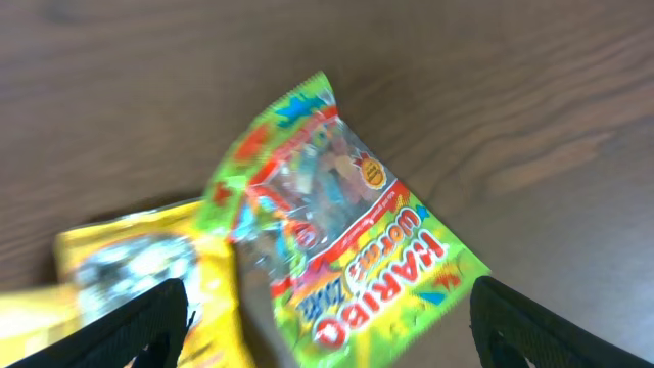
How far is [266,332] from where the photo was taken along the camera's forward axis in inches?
9.06

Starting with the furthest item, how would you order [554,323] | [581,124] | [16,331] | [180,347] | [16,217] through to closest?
[581,124] > [16,217] > [16,331] > [180,347] > [554,323]

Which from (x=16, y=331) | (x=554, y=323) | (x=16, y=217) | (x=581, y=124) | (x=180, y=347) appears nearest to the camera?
(x=554, y=323)

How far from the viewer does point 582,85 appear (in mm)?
269

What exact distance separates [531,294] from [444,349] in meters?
0.077

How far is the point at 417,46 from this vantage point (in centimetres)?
26.9

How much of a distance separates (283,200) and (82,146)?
0.524 feet

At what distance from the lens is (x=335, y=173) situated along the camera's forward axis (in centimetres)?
23.0

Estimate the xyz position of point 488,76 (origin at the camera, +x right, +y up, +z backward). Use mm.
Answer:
(134, 86, -268)

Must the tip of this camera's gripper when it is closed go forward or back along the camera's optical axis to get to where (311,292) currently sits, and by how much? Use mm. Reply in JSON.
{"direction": "forward", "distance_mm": 125}

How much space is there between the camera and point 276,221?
0.743 ft

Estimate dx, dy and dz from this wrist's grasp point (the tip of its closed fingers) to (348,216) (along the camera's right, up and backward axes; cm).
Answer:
(1.7, 1.2, -13.0)

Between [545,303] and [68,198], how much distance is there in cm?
35.7

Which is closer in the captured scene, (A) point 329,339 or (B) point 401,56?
(A) point 329,339

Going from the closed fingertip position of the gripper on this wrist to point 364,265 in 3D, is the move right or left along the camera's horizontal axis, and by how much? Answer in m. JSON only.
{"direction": "right", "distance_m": 0.027}

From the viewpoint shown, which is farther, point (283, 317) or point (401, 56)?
point (401, 56)

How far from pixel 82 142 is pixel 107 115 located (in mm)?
28

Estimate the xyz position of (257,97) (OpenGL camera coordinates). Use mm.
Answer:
(-52, 66, -257)

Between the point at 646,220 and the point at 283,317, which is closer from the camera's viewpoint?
the point at 283,317

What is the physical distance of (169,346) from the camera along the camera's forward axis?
8.6cm

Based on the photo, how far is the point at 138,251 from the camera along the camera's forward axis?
0.206 metres

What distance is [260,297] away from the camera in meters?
0.234

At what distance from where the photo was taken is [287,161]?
0.234 metres

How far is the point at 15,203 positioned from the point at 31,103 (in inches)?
3.01

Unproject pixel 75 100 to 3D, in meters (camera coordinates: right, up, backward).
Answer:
(-0.191, 0.063, -0.252)

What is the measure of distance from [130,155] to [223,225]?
92 millimetres

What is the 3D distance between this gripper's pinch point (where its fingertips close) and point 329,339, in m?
0.139
